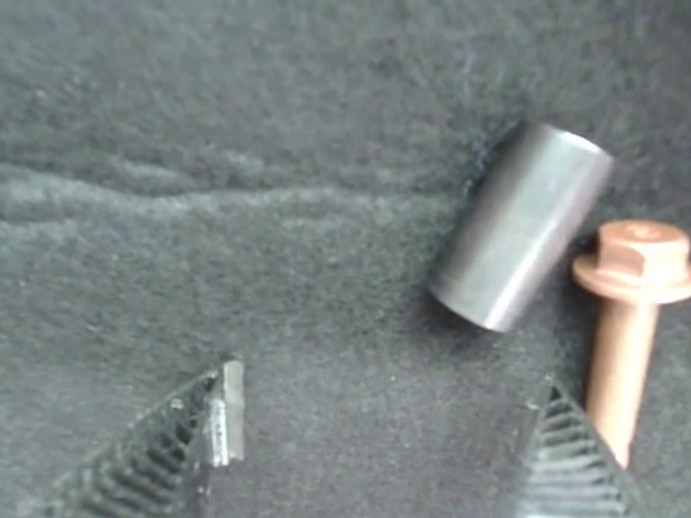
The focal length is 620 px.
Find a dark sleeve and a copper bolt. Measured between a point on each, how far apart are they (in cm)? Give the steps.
Dark sleeve: at (521, 227), depth: about 11.4 cm
Copper bolt: at (629, 322), depth: about 12.6 cm
Offset across the image: about 3.2 cm
Depth offset = 12.6 - 11.4 = 1.2 cm
Total distance = sqrt(offset across the image^2 + depth offset^2) = sqrt(3.2^2 + 1.2^2) = 3.4 cm
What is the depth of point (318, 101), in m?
0.118
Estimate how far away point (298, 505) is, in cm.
14.9
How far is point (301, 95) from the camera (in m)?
0.118
